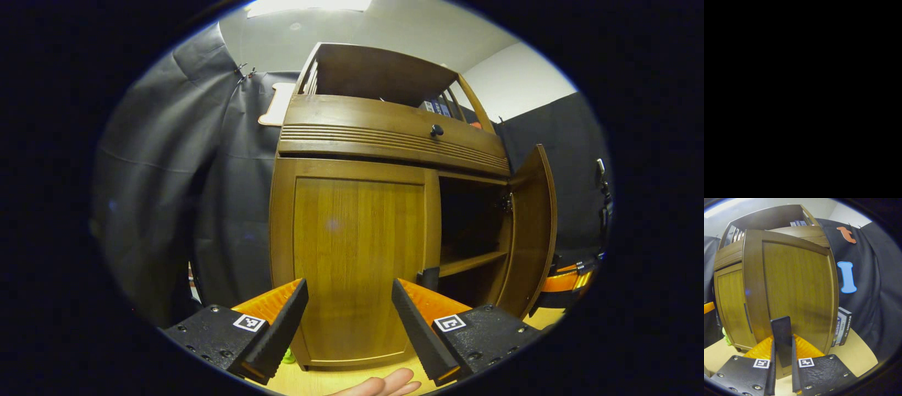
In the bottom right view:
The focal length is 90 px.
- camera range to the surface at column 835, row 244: 66.9 centimeters.
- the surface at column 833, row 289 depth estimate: 24.9 centimeters.
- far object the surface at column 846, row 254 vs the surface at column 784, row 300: The surface at column 846, row 254.
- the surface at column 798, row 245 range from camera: 16.8 centimeters.
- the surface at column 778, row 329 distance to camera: 11.8 centimeters.
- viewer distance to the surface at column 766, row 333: 12.9 centimeters.
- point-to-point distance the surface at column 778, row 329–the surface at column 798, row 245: 19.6 centimeters.
